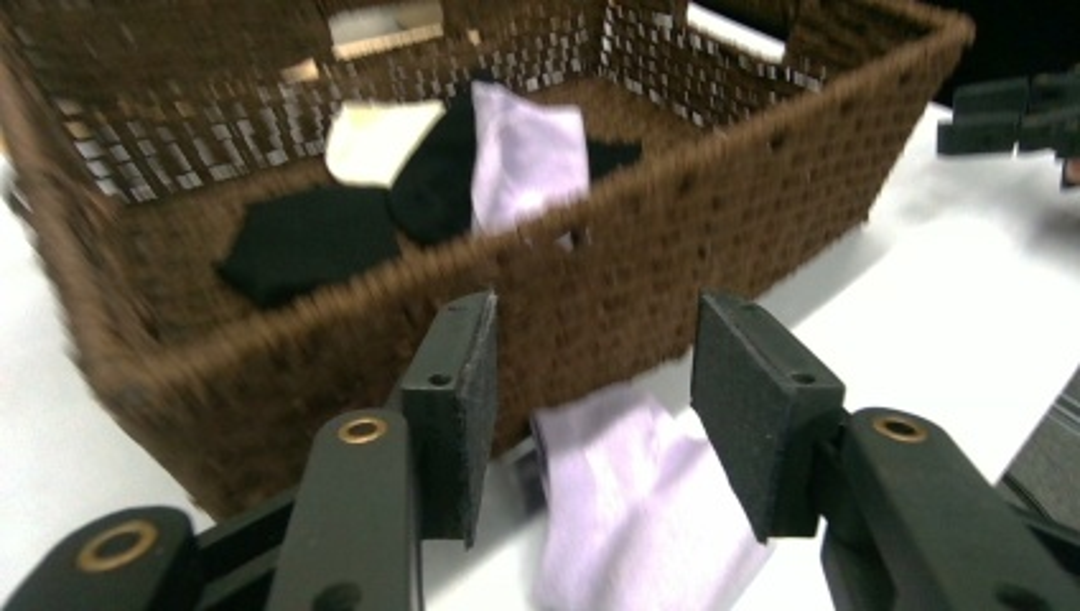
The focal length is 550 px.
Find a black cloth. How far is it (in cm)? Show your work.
Position in the image: (317, 235)
Edges: (217, 267), (390, 224)
Size in the image = sqrt((390 - 217)^2 + (267 - 224)^2) = 178 px
True size: about 8.9 cm
Depth = focal length * true size / size in the image = 550 * 8.9 / 178 = 27.5 cm
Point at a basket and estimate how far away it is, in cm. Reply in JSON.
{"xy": [164, 133], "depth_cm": 30.3}
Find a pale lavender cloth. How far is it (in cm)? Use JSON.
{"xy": [650, 546], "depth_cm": 19.6}
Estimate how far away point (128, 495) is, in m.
0.210
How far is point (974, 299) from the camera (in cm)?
31.3
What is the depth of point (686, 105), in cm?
42.1
